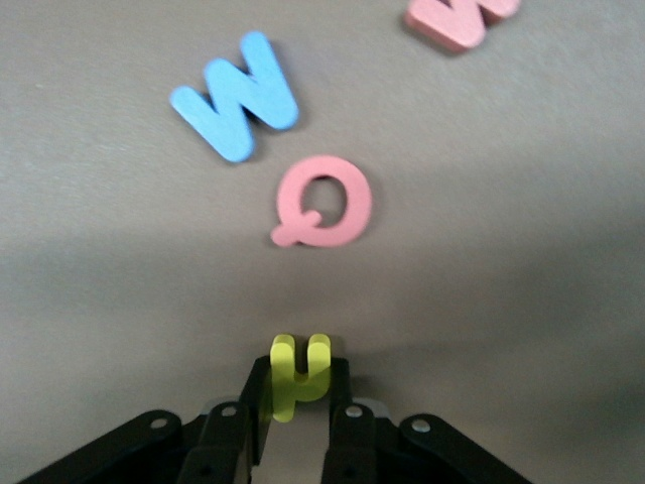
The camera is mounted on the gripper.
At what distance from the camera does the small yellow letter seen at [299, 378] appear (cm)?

14.8cm.

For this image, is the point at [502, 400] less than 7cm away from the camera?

No.

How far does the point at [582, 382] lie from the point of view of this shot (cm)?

15.3cm.

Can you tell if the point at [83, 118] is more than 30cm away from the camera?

No.

